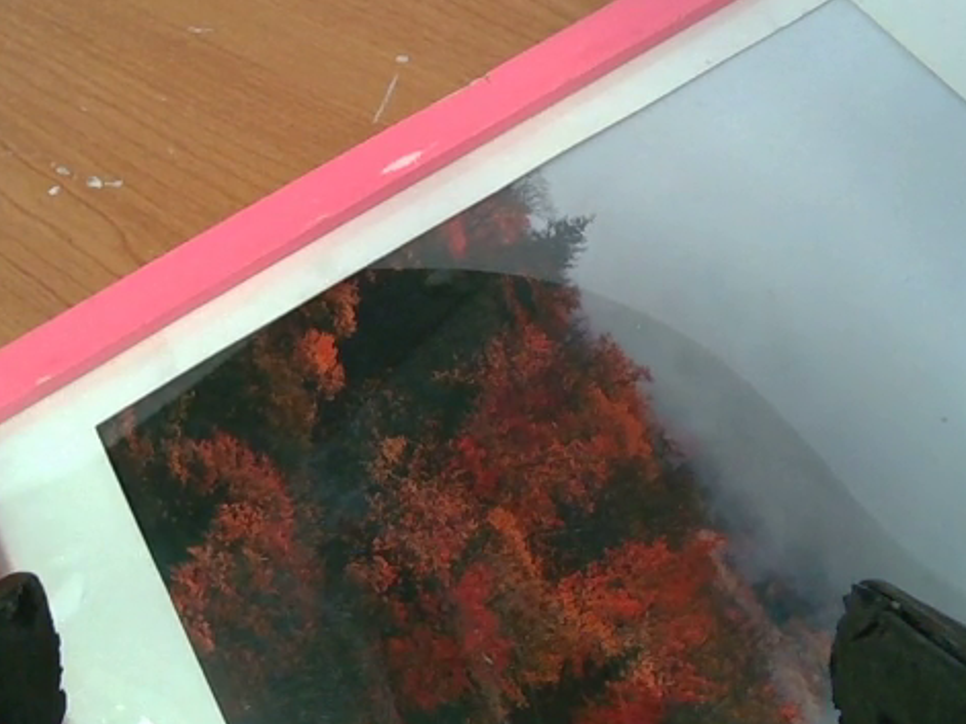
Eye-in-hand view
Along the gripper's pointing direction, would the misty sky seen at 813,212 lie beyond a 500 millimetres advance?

no

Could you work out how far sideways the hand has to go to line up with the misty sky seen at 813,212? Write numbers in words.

right one hundred twenty-one millimetres

